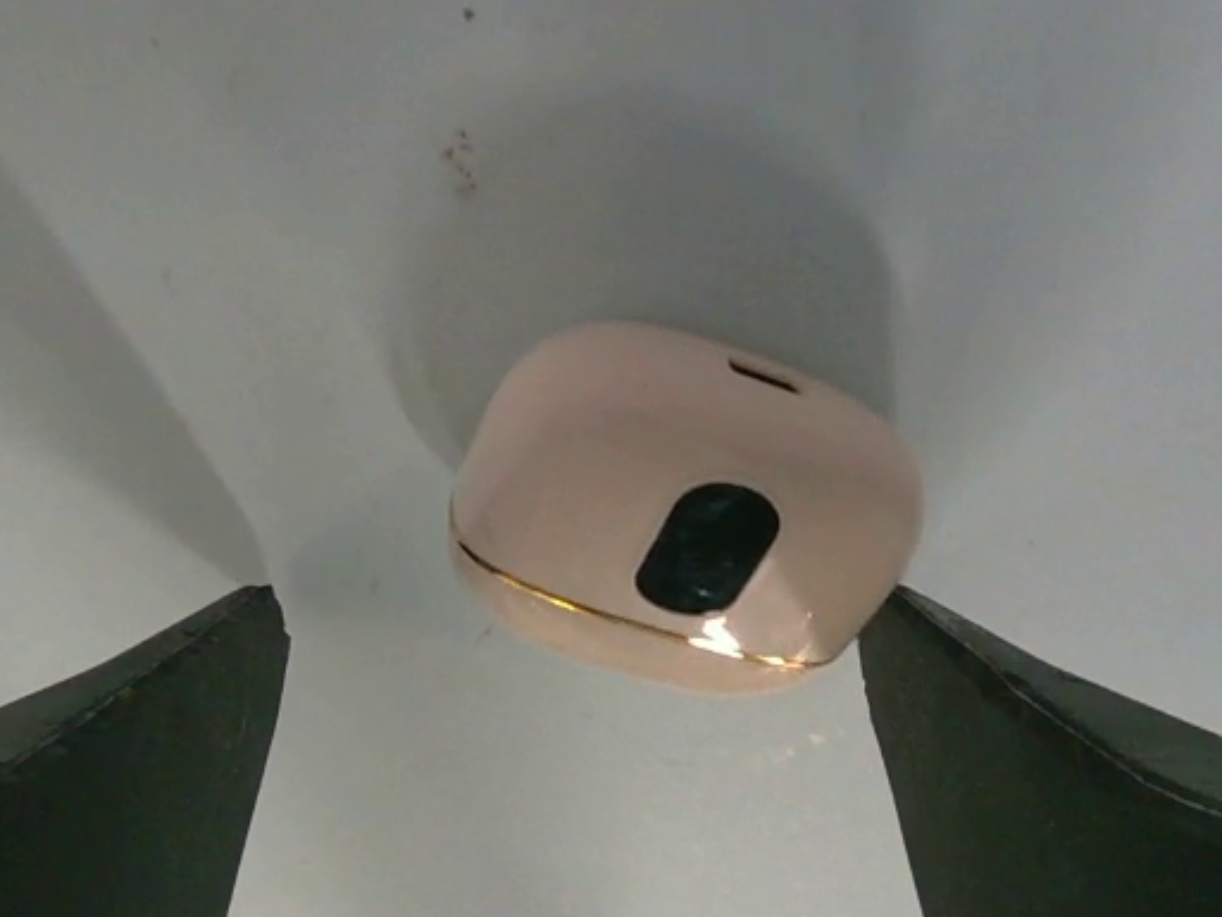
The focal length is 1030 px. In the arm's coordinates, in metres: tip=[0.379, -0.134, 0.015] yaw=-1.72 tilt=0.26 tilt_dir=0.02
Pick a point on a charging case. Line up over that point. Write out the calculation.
Charging case: at (689, 494)
Where the gripper would land: (572, 593)
Offset right in the picture ≈ 0.015 m
Offset up in the picture ≈ 0.036 m
Picture right, in the arm's axes = (cos(yaw), sin(yaw)) = (cos(-1.72), sin(-1.72)) = (-0.149, -0.989)
Picture up, in the arm's axes = (-sin(yaw), cos(yaw)) = (0.989, -0.149)
Move = offset right · picture right + offset up · picture up = 0.015 · (-0.149, -0.989) + 0.036 · (0.989, -0.149) = (0.033, -0.020) m
Target = tip + move = (0.379, -0.134) + (0.033, -0.020) = (0.412, -0.154) m
Length of the move = √(0.033² + (-0.020)²) = 0.039 m
Already lined up (within 0.02 m)? 0.039 ≥ 0.02, so no
